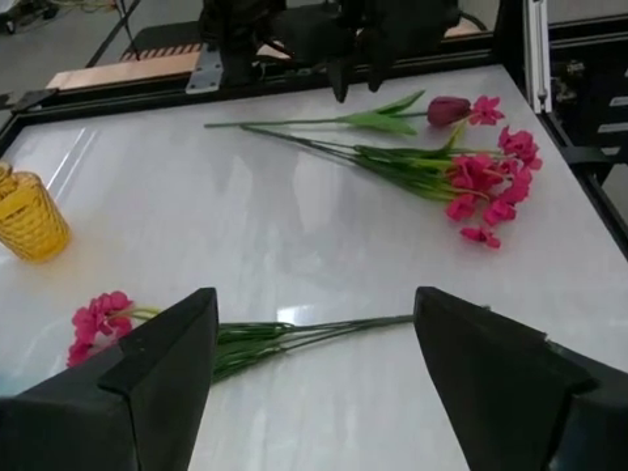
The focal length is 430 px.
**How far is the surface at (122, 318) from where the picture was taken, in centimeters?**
36 centimeters.

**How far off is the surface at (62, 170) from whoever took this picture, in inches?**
It's about 22 inches away.

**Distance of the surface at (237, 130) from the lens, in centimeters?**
Looks like 57 centimeters.

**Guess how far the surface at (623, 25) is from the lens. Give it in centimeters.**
That's 61 centimeters.

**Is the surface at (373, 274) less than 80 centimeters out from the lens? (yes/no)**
Yes

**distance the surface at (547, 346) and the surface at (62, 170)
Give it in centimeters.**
63 centimeters or so.

